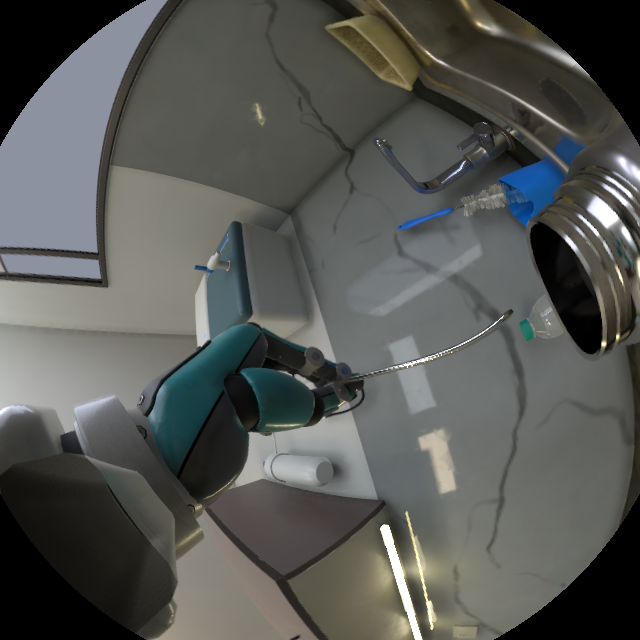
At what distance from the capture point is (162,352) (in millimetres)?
1171

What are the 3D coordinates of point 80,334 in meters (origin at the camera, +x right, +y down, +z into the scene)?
(-1.496, 0.091, 0.776)

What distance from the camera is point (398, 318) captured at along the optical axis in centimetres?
43.0

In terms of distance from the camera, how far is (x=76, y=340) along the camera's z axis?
29.25 inches

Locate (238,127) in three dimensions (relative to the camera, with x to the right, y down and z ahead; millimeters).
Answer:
(-207, -489, 378)

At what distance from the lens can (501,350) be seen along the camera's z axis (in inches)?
10.97

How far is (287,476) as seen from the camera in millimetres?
508

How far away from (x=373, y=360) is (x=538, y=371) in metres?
0.341

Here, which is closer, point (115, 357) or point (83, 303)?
point (83, 303)

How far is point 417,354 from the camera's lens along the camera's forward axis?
39.5cm

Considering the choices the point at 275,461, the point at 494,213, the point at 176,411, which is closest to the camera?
the point at 176,411

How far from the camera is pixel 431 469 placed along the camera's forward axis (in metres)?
0.337

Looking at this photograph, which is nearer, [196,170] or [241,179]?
[196,170]

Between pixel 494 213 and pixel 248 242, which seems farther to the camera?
pixel 248 242

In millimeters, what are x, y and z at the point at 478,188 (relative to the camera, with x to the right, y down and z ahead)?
(311, -258, 296)

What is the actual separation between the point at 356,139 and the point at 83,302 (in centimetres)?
139.1

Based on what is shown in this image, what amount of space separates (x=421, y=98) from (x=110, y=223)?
103.5cm

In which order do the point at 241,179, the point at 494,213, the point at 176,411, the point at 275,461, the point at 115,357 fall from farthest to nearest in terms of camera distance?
the point at 115,357 > the point at 275,461 > the point at 241,179 > the point at 494,213 > the point at 176,411

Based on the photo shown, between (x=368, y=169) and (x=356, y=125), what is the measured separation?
0.156m

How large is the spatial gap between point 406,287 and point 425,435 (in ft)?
0.998

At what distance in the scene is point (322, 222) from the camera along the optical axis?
60.7 centimetres

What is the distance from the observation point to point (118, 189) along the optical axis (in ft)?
1.192

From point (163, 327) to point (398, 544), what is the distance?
1.559 meters
